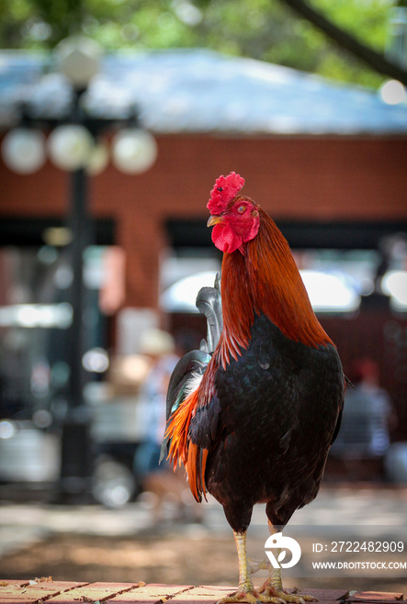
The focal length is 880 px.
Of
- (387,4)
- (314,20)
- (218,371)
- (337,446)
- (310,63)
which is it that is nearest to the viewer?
(218,371)

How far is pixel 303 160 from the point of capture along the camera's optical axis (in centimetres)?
1494

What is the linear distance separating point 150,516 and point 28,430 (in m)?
7.90

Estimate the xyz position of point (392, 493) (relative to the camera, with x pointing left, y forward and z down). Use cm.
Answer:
(-262, 1215, 266)

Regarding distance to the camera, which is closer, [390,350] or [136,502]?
[136,502]

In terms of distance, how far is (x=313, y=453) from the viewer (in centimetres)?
329

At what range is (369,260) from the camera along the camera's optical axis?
25918 mm

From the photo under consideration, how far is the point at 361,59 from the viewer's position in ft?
28.6

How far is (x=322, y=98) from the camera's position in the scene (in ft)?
49.1

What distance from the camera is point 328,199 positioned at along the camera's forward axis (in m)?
14.9

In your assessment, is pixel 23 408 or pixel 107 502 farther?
pixel 23 408

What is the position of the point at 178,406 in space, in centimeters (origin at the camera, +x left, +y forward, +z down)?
(11, 406, 48)

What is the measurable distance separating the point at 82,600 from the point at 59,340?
52.8ft

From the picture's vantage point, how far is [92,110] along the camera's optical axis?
12.0m

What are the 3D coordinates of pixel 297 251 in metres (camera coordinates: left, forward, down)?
(-1.91, 17.94, -1.04)

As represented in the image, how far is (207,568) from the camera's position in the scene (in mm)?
7360

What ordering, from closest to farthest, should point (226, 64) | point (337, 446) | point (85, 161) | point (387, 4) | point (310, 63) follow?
point (85, 161)
point (337, 446)
point (226, 64)
point (387, 4)
point (310, 63)

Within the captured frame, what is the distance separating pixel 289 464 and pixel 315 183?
39.5ft

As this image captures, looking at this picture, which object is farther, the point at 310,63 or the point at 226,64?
the point at 310,63

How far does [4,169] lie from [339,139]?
576 cm

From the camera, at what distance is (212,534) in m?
9.03

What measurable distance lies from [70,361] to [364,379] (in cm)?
468

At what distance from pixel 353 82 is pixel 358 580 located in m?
24.8
